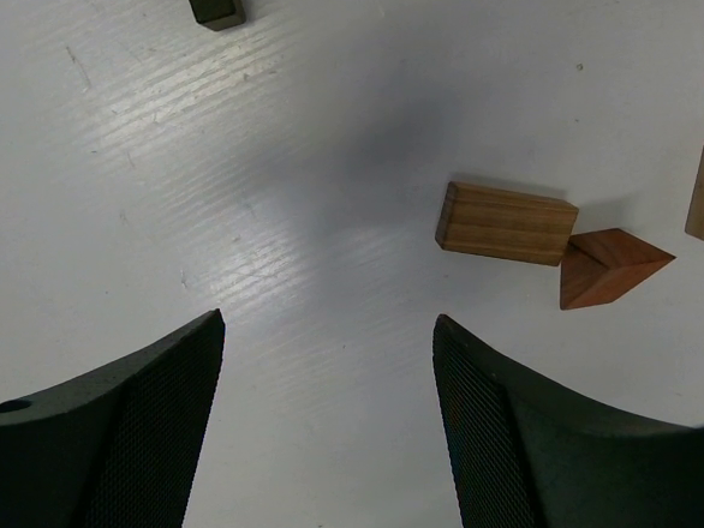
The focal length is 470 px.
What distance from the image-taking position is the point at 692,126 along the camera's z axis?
22.0 cm

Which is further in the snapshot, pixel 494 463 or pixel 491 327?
pixel 491 327

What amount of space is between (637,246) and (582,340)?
0.224 feet

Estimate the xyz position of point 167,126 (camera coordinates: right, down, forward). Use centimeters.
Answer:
(-7.9, -5.9, 20.0)

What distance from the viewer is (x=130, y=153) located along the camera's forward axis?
0.202 metres

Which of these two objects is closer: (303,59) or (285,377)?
(303,59)

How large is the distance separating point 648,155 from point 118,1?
0.793ft

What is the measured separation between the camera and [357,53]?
19.5 centimetres

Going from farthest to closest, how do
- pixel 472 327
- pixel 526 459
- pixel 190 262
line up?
pixel 472 327 > pixel 190 262 > pixel 526 459

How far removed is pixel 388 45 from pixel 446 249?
0.092 metres

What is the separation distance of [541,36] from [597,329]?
0.509ft

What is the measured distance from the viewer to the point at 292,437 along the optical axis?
26.8 cm

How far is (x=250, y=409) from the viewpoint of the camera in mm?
259

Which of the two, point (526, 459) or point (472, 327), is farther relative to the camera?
point (472, 327)

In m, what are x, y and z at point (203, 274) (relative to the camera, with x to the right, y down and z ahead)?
(-0.072, 0.005, 0.226)

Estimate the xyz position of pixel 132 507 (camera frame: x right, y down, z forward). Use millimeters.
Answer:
(-42, 46, 88)

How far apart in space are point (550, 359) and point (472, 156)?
126mm

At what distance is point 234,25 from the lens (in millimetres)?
187

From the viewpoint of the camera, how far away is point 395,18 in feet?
0.629

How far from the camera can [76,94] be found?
192 mm

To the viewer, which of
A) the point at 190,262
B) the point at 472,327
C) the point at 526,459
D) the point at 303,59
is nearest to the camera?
the point at 526,459

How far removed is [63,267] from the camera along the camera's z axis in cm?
21.9

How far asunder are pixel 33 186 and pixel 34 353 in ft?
0.288
